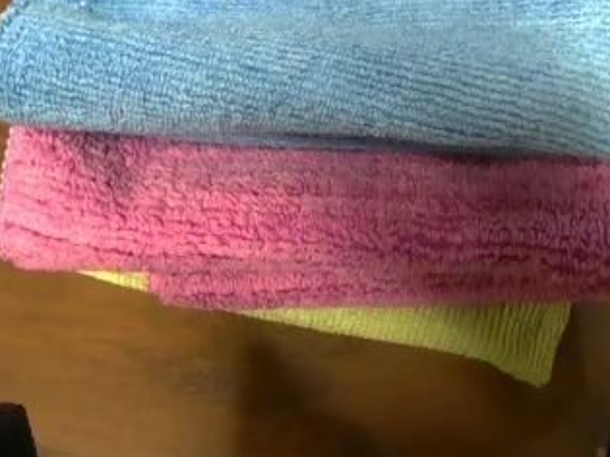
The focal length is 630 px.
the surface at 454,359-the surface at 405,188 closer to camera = surface at 405,188
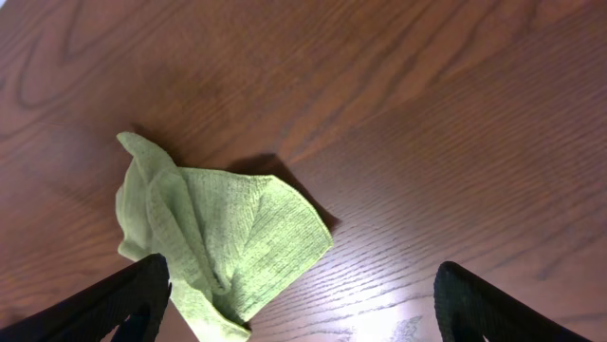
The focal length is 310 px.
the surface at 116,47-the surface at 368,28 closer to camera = surface at 368,28
